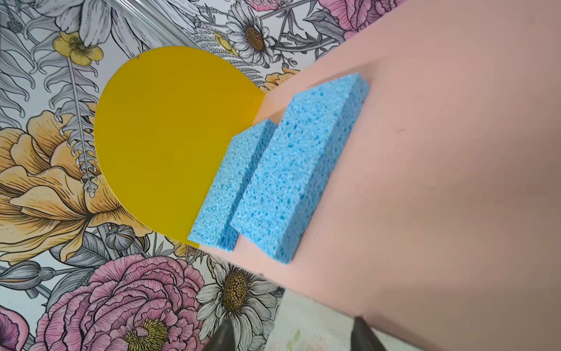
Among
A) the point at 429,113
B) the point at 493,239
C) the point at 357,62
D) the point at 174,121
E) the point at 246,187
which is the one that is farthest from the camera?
the point at 174,121

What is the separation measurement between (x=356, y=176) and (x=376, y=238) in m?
0.04

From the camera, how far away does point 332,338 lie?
511 millimetres

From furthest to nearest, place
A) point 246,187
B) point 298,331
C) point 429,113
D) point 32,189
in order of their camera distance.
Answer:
point 298,331 > point 32,189 > point 246,187 > point 429,113

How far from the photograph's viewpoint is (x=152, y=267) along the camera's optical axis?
1.806 ft

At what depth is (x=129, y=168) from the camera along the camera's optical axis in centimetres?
23.0

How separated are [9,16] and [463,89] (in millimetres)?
677

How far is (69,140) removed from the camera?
484mm

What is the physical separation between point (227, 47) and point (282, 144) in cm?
46.6

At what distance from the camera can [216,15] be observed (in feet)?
1.65

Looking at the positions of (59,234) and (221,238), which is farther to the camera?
(59,234)

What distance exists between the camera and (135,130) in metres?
0.23

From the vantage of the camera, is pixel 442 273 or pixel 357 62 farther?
pixel 357 62

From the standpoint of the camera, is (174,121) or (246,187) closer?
(246,187)

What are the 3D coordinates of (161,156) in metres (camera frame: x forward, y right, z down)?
(0.246, -0.117, -0.016)

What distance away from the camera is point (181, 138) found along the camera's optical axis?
25.8 centimetres

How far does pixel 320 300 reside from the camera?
0.11m

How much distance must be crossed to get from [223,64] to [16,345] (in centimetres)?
58.2

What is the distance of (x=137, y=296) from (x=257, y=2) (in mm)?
605

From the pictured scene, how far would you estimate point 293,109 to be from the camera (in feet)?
0.65

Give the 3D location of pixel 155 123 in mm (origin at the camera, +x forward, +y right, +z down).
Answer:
(245, -122, -47)

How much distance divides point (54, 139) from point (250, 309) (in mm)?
579

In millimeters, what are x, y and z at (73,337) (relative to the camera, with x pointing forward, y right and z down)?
(468, -405, 297)
